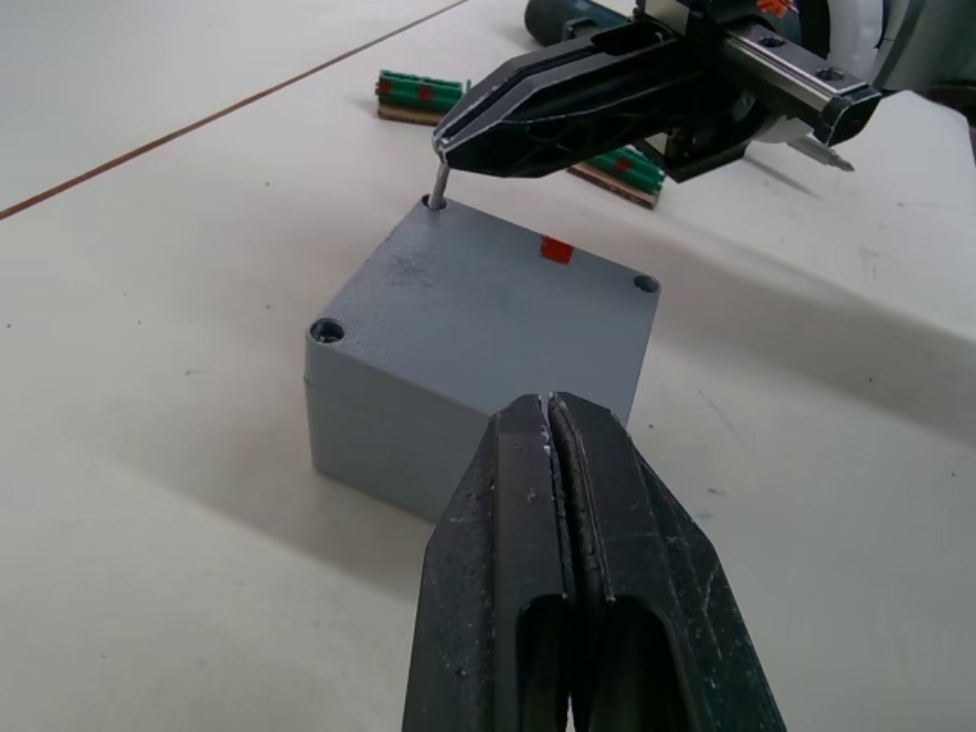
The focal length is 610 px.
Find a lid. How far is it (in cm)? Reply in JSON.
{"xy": [479, 290], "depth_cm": 15.5}
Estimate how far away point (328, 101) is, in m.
0.311
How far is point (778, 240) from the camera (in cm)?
32.0
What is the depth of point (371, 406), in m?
0.145
